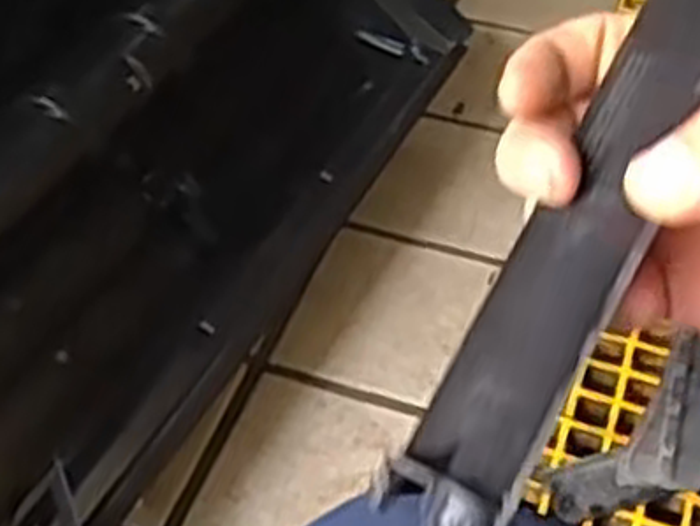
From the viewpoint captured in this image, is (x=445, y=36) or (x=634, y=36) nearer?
(x=634, y=36)

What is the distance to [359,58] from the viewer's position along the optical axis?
146.3cm

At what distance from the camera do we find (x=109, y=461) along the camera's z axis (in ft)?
3.50

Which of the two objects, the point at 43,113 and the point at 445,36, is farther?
the point at 445,36

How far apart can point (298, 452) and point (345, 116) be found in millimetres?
485

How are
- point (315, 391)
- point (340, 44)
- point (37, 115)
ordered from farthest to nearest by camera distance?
point (340, 44) → point (315, 391) → point (37, 115)

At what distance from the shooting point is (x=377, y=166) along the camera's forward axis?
1.32 m

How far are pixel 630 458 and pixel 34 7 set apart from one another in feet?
2.45

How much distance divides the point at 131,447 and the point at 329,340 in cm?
24.2

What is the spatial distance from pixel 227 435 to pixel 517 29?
712mm

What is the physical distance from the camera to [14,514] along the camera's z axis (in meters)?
0.98

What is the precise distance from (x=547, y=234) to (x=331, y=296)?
0.93 meters

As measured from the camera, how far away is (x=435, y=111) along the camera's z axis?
1488 millimetres

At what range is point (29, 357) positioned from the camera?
1.09 meters

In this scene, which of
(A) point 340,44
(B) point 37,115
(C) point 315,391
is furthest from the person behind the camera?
(A) point 340,44

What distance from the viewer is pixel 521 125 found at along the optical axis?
0.36m

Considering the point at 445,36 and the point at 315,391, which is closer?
the point at 315,391

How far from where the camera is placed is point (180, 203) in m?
1.21

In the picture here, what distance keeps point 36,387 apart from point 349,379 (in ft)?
0.97

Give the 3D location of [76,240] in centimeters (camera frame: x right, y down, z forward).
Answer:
(-25.9, -2.2, 115.8)

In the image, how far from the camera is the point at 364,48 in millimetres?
1460

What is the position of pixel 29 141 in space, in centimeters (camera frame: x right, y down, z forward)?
(-27.6, -10.4, 104.1)

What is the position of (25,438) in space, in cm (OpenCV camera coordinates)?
(-27.7, 14.9, 105.4)
